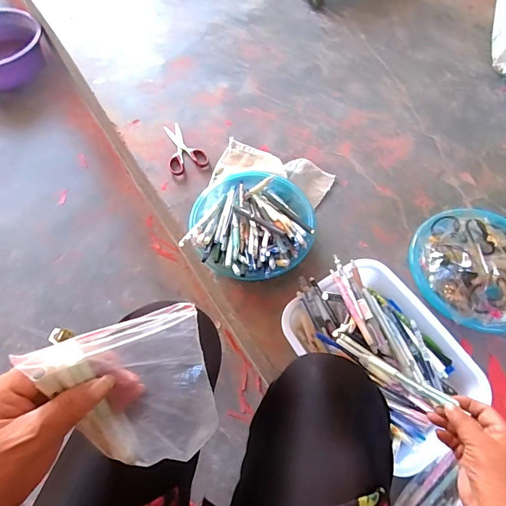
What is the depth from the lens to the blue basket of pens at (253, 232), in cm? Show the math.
Edges: (181, 238), (315, 238)
True size parallel to the image plane ≈ 24.4 cm
Size in the image = 315 − 181 = 134 px
Focal length ≈ 390 px
Depth = focal length × true size ÷ size in the image = 390 × 24.4 ÷ 134 = 71.0 cm
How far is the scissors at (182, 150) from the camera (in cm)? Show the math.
Edges: (165, 125), (179, 176)
True size parallel to the image plane ≈ 11.7 cm
Size in the image = √((179 − 165)² + (176 − 125)²) = 53 px
Depth = focal length × true size ÷ size in the image = 390 × 11.7 ÷ 53 = 86.1 cm
